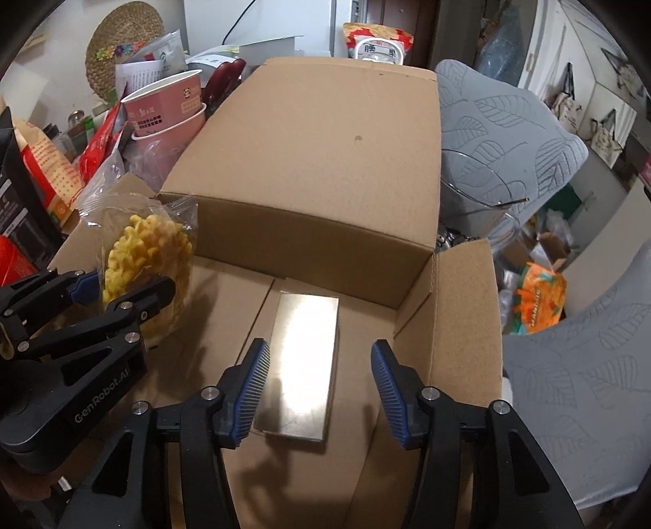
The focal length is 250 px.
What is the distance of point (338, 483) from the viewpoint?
5.47 inches

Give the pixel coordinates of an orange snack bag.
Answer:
(537, 301)

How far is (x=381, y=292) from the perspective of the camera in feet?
0.675

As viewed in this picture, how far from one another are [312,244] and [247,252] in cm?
6.6

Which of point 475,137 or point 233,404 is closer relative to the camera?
point 233,404

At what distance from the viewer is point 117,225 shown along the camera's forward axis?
0.353 ft

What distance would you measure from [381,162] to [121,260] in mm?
184

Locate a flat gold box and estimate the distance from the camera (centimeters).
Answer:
(301,362), 15.2 centimeters

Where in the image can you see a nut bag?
[376, 43]

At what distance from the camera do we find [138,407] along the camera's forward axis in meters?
0.060

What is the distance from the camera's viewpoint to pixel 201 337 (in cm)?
19.7

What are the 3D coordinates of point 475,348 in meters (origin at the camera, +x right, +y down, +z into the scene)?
(0.066, 0.030, 0.088)

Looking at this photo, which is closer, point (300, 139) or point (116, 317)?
point (116, 317)

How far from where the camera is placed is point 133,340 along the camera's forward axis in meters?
0.077

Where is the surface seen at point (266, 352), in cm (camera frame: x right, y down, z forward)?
(-2.5, 3.5, 11.1)

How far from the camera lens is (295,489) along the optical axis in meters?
0.135

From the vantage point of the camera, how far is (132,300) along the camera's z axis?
104mm

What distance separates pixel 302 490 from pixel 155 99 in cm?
33.9

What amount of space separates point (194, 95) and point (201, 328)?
222 mm

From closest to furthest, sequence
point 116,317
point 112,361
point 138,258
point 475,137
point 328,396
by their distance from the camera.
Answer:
point 112,361 → point 116,317 → point 138,258 → point 328,396 → point 475,137
